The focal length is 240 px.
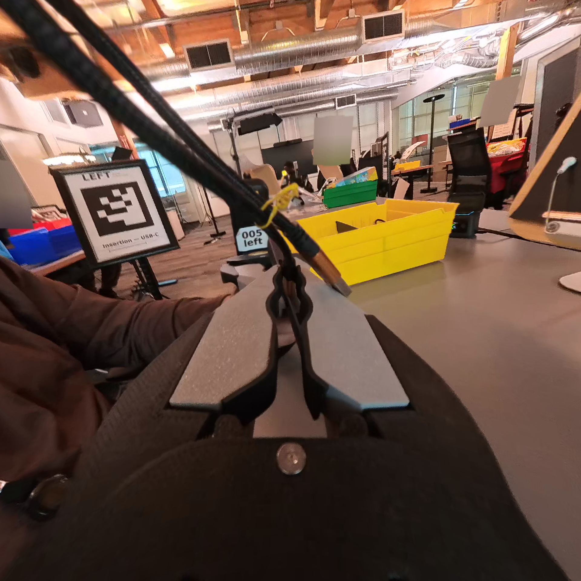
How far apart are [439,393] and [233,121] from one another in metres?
1.907

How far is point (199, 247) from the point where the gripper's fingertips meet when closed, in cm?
492.8

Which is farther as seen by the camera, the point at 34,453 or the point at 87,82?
the point at 34,453

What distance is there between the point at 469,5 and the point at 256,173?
5706 mm

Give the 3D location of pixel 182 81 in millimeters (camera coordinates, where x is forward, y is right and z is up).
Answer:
(3816, -1694, 3267)

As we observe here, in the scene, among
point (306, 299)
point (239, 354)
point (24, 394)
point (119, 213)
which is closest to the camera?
point (239, 354)

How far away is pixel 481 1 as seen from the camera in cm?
410.7

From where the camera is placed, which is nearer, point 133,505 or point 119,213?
point 133,505

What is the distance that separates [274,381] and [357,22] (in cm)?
563.2

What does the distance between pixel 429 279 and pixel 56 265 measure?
5.744ft

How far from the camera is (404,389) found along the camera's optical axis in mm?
68

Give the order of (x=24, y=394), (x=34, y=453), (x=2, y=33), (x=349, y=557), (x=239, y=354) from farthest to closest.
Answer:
(x=2, y=33)
(x=24, y=394)
(x=34, y=453)
(x=239, y=354)
(x=349, y=557)

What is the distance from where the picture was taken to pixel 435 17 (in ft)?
12.763

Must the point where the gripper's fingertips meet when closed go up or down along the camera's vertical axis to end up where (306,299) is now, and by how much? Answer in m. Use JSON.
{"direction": "down", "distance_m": 0.018}

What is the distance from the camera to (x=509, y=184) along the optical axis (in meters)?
2.146

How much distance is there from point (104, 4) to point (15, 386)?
5.180m

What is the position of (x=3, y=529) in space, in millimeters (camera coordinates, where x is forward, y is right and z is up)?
(178, -210, -175)

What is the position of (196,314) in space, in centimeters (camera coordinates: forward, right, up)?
(37.3, -14.4, -3.7)

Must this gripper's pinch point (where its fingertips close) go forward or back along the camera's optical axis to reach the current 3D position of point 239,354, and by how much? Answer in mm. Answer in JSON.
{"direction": "back", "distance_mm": 75}

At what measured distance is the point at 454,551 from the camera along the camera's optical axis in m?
0.039

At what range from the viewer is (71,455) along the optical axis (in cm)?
23.0

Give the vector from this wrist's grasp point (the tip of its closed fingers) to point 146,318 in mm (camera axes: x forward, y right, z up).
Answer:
(240, -232, -59)

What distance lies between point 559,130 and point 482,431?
39.4 cm

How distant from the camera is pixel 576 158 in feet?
0.951

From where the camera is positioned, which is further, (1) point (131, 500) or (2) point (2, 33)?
(2) point (2, 33)

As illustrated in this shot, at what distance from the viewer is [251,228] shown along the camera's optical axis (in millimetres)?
287

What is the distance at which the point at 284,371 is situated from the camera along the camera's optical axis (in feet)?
0.920
